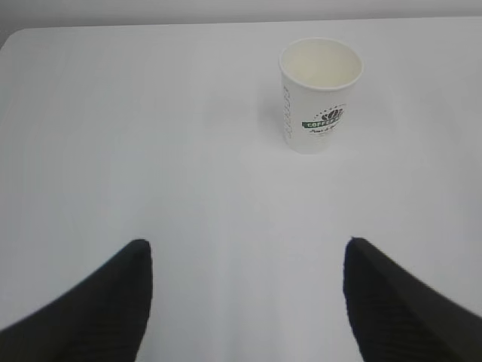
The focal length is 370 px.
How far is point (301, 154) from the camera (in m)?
0.465
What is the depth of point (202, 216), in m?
0.405
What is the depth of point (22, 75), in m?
0.568
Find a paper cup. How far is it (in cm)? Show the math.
Position in the image: (321, 68)
Edge pixels: (321, 38), (321, 150)
Size in pixels = 150 − 38 = 112 px
Actual size ≈ 13.0 cm
Distance from the camera = focal length × actual size ÷ size in pixels = 370 × 13.0 ÷ 112 = 42.9 cm
